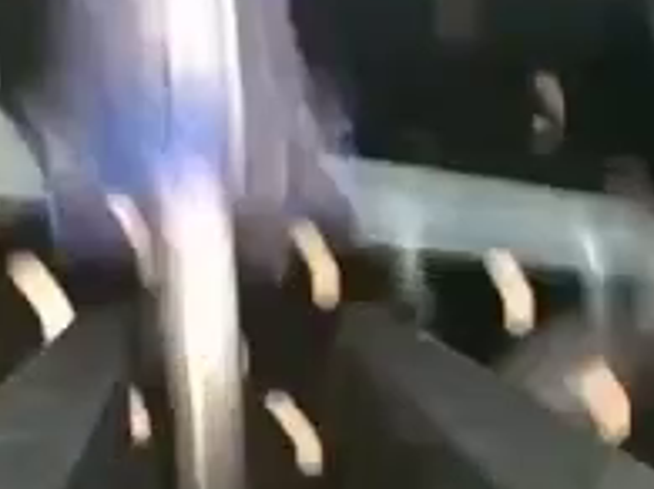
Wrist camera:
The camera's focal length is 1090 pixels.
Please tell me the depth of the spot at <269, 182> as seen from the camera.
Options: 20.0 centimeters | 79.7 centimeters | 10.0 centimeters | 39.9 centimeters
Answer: 10.0 centimeters
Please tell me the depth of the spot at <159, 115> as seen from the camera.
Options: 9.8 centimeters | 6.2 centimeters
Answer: 9.8 centimeters
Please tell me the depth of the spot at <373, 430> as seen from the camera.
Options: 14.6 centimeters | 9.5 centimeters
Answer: 9.5 centimeters
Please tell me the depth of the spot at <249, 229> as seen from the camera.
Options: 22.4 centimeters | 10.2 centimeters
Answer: 10.2 centimeters
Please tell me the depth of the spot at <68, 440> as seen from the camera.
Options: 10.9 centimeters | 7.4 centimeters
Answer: 7.4 centimeters
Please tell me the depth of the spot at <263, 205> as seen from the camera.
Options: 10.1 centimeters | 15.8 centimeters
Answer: 10.1 centimeters
